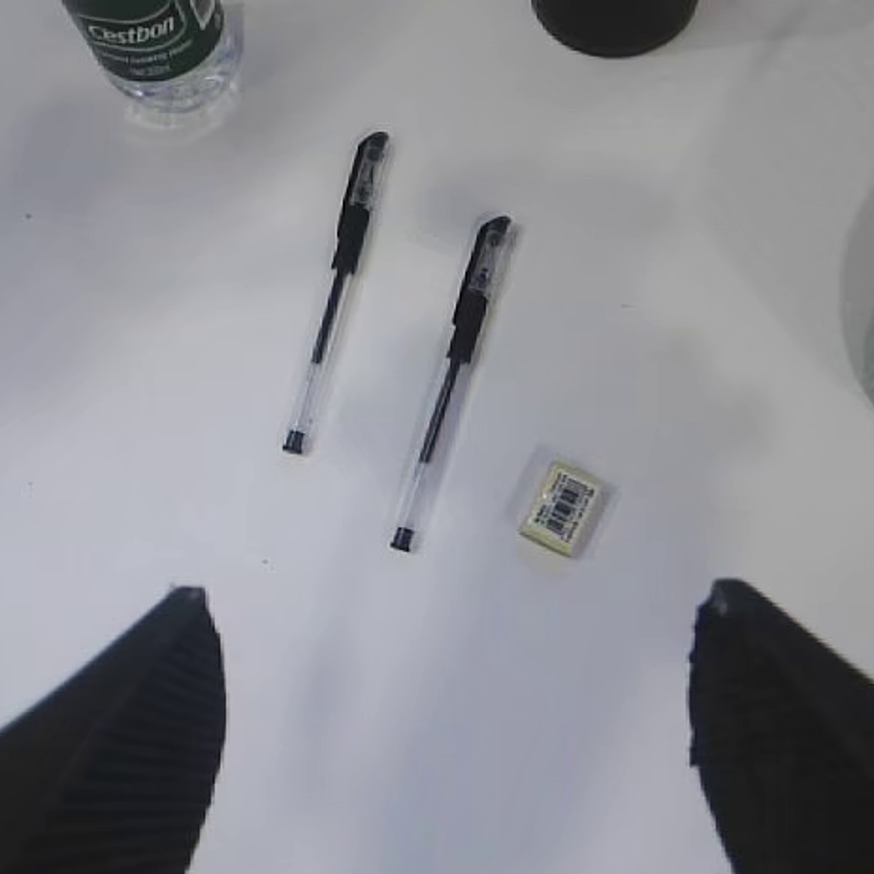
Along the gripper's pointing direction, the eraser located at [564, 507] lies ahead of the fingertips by 212 mm.
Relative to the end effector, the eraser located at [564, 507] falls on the right.
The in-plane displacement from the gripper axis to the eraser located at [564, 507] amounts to 48 mm right and 108 mm down.
